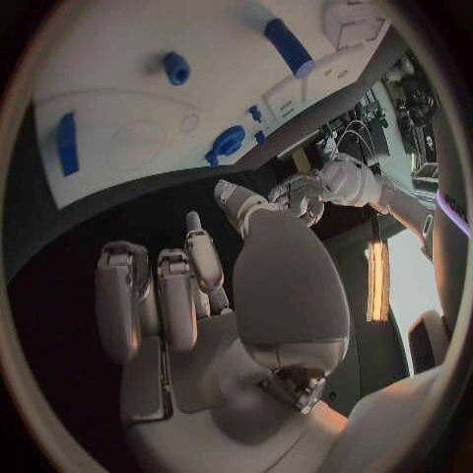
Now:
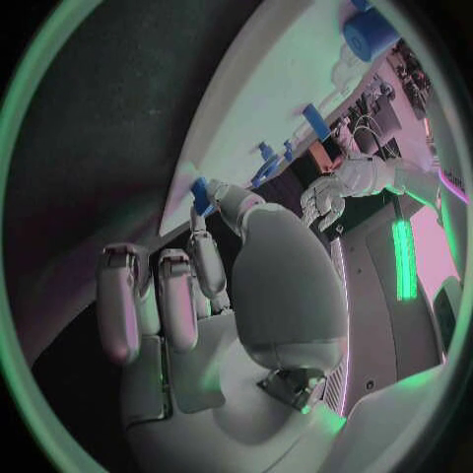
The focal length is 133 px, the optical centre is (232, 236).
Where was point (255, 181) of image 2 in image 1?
[210, 158]
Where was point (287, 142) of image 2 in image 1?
[254, 109]
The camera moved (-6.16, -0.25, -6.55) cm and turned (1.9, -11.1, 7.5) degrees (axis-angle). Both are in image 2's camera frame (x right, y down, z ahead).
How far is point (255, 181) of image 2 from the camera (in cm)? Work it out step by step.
Same point in image 1: (210, 158)
Lens distortion: too large to triangulate
Estimated depth ≈ 29.5 cm
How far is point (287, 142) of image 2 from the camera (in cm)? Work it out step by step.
Same point in image 1: (254, 109)
Lens distortion: too large to triangulate
Estimated depth ≈ 22.5 cm
